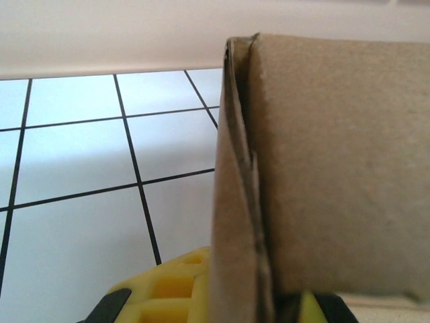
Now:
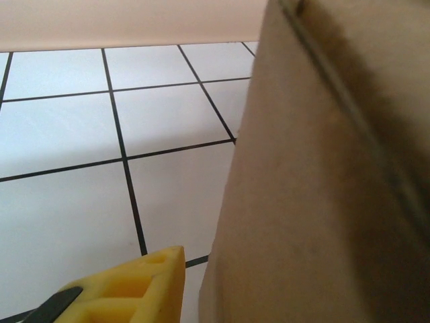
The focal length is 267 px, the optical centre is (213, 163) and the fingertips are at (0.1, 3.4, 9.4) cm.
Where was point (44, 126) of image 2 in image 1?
[64, 151]
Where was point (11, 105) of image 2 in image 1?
[33, 132]
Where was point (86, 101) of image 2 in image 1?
[101, 126]
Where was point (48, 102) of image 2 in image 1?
[66, 128]
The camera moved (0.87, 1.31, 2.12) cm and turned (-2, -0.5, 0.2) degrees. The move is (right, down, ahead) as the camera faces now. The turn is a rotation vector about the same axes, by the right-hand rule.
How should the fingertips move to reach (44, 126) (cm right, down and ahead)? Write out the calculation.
In image 1: (64, 151)
Lens distortion: small
With the camera's turn undone = (64, 151) rotated by (2, 0.5, -0.2) degrees = (67, 142)
Disparity in x = 67 - 44 = 23 px
Pixels from centre = 67 - 213 = -146 px
Depth = (focal length × move right - pixels from centre × move ahead) / disparity = (267 × 0.87 - (-146) × 2.12) / 23 = (232.29 - (-309.52)) / 23 = 541.81 / 23 = 23.6 cm
Right of the camera ≈ -15.1 cm
Down from the camera ≈ -3.3 cm
Offset = (right, down, depth) - fingertips = (-15.1, -3.3, 23.6) - (0.1, 3.4, 9.4) = (-15.2, -6.7, 14.2) cm
Between the fingers? no
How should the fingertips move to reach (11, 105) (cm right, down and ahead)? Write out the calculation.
In image 1: (33, 132)
Lens distortion: small
With the camera's turn undone = (33, 132) rotated by (2, 0.5, -0.2) degrees = (35, 123)
Disparity in x = 35 - 11 = 24 px
Pixels from centre = 35 - 213 = -178 px
Depth = (focal length × move right - pixels from centre × move ahead) / disparity = (267 × 0.87 - (-178) × 2.12) / 24 = (232.29 - (-377.36)) / 24 = 609.65 / 24 = 25.4 cm
Right of the camera ≈ -19.6 cm
Down from the camera ≈ -5.5 cm
Offset = (right, down, depth) - fingertips = (-19.6, -5.5, 25.4) - (0.1, 3.4, 9.4) = (-19.7, -8.9, 16.0) cm
Between the fingers? no
